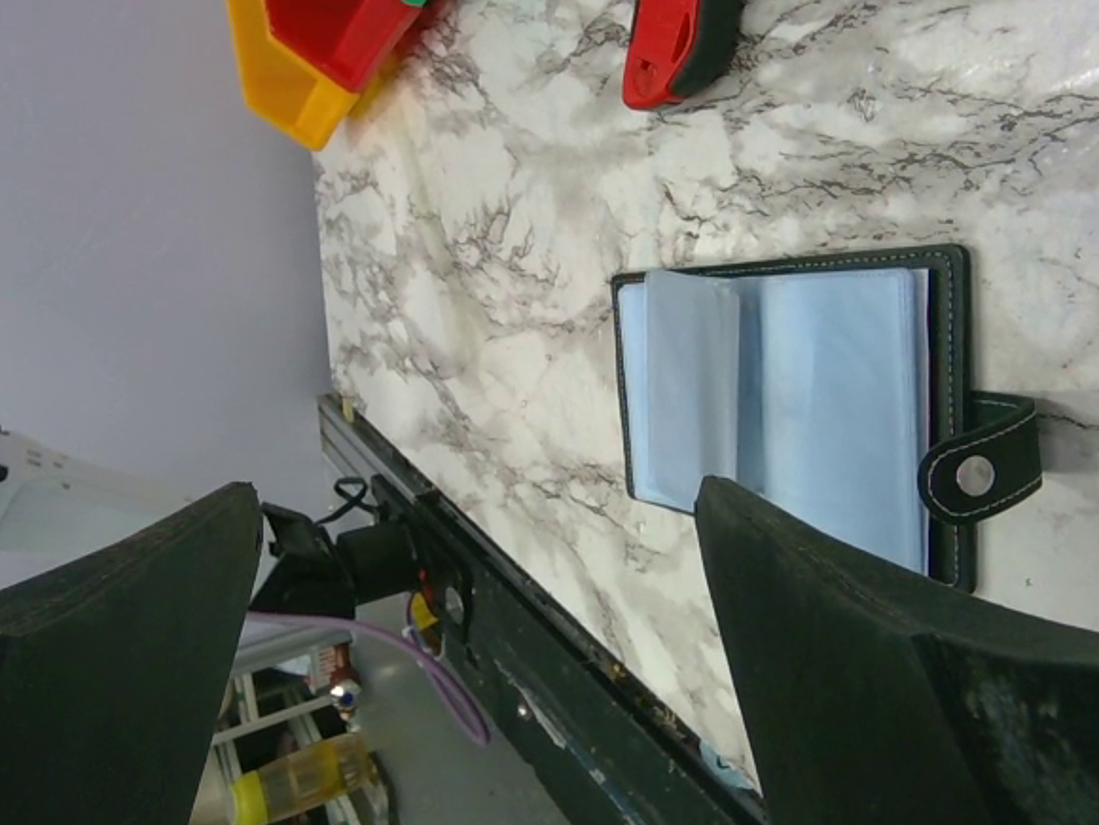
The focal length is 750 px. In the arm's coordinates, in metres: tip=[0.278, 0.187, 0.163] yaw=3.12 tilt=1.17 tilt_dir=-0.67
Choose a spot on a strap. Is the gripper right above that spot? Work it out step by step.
Strap: at (976, 475)
Where the gripper would land: (910, 396)
Gap right in the picture ≈ 0.029 m
Gap up in the picture ≈ -0.011 m
Picture right, in the arm's axes = (cos(yaw), sin(yaw)) = (cos(3.12), sin(3.12)) = (-1.000, 0.022)
Picture up, in the arm's axes = (-sin(yaw), cos(yaw)) = (-0.022, -1.000)
Move = gap right · picture right + gap up · picture up = 0.029 · (-1.000, 0.022) + (-0.011) · (-0.022, -1.000) = (-0.029, 0.012) m
Goal = tip + move = (0.278, 0.187) + (-0.029, 0.012) = (0.249, 0.199) m
Distance to move = √((-0.029)² + 0.012²) = 0.031 m
Lined up (within 0.02 m)? 0.031 ≥ 0.02, so no
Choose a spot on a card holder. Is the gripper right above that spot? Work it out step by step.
Card holder: at (849, 423)
Where the gripper would land: (910, 396)
Gap right in the picture ≈ -0.020 m
Gap up in the picture ≈ -0.014 m
Picture right, in the arm's axes = (cos(yaw), sin(yaw)) = (cos(3.12), sin(3.12)) = (-1.000, 0.022)
Picture up, in the arm's axes = (-sin(yaw), cos(yaw)) = (-0.022, -1.000)
Move = gap right · picture right + gap up · picture up = -0.020 · (-1.000, 0.022) + (-0.014) · (-0.022, -1.000) = (0.020, 0.014) m
Goal = tip + move = (0.278, 0.187) + (0.020, 0.014) = (0.298, 0.201) m
Distance to move = √(0.020² + 0.014²) = 0.024 m
Lined up (within 0.02 m)? 0.024 ≥ 0.02, so no
